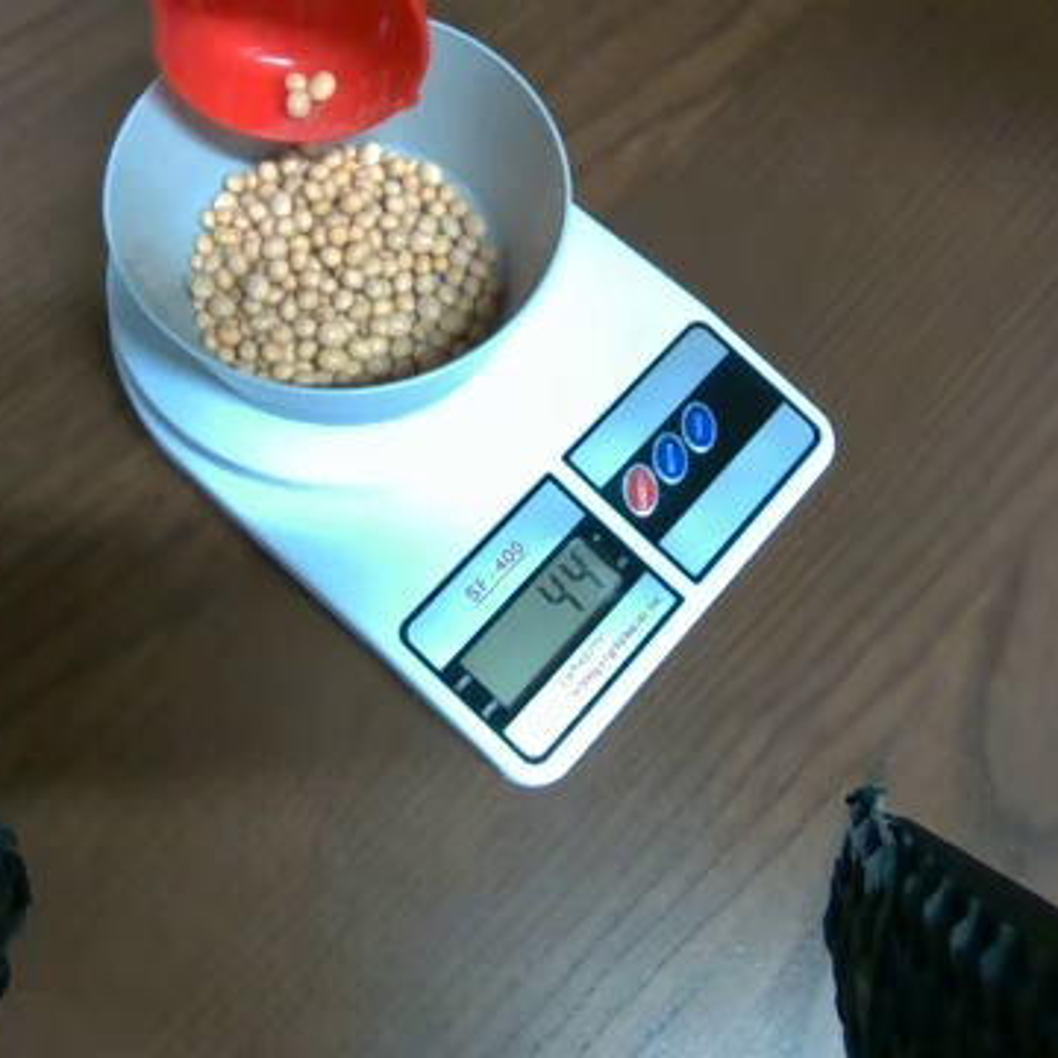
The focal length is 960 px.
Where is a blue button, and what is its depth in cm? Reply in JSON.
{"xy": [697, 415], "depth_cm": 29.9}
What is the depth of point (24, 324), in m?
0.324
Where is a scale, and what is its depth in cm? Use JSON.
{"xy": [521, 527], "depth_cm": 28.4}
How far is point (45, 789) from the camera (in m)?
0.276
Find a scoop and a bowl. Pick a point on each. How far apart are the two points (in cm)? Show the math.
Scoop: at (371, 54), depth ~ 23.8 cm
Bowl: at (480, 130), depth ~ 27.8 cm
Gap across the image ~ 2.9 cm
Depth gap = 27.8 - 23.8 = 4.0 cm
Distance = sqrt(gap across the image**2 + depth gap**2) = sqrt(2.9**2 + 4.0**2) = 4.9 cm
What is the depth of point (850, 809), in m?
0.280
